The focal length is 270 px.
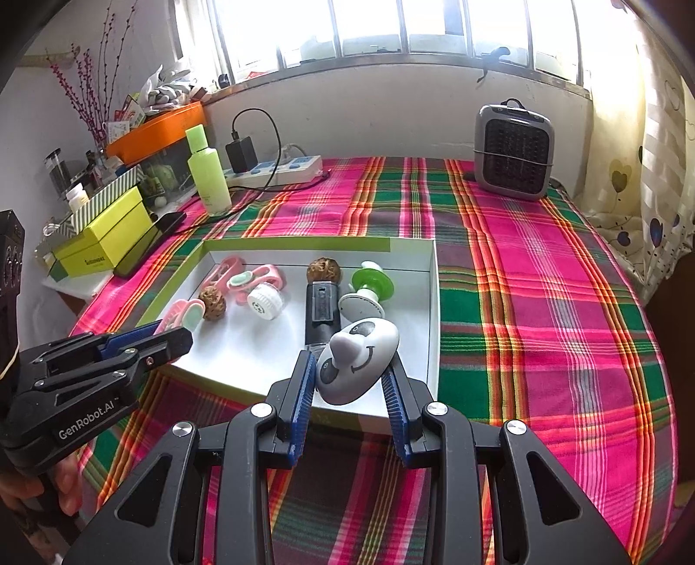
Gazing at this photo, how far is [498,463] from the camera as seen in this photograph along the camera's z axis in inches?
2.37

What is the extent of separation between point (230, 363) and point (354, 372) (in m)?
0.131

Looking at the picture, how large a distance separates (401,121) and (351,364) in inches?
22.00

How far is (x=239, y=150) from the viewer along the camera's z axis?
1.391 feet

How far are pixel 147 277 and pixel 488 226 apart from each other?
45.3cm

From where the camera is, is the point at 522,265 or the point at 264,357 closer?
the point at 264,357

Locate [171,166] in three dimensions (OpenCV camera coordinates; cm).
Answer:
(-41.1, -29.7, 48.5)

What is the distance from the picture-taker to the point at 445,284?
22.1 centimetres

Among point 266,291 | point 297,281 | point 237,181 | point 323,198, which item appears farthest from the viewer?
point 237,181

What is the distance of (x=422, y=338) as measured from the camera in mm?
185

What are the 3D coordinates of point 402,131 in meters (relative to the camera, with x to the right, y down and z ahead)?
(0.124, -0.349, 0.497)

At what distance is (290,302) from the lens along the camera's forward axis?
228mm

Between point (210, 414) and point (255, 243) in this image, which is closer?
point (210, 414)

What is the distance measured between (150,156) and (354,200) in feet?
1.626

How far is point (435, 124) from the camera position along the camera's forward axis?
46.6cm

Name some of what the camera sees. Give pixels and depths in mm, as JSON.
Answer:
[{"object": "white panda-face toy", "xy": [356, 364], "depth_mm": 104}]

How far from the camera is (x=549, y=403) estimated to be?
13.0 cm

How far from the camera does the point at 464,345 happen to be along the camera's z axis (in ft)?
0.576
